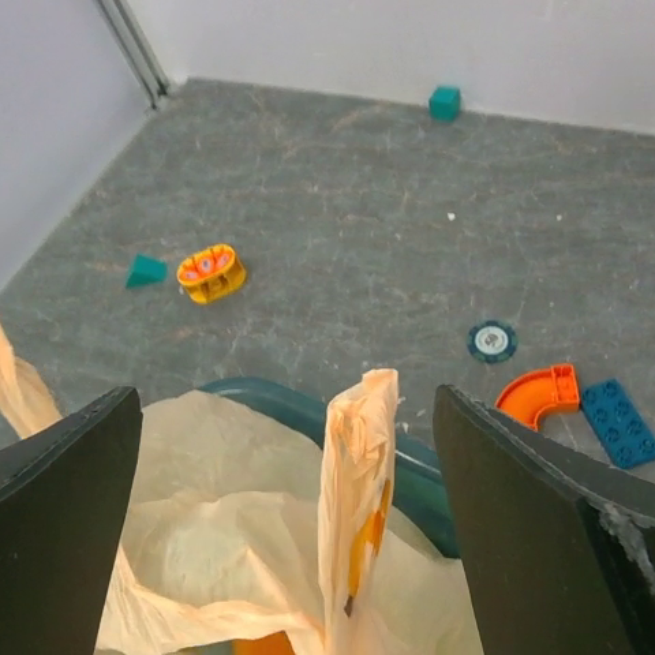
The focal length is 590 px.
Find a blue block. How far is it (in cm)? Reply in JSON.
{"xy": [621, 430], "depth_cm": 42.0}
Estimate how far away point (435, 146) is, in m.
0.635
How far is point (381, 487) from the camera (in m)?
0.200
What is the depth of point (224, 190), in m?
0.696
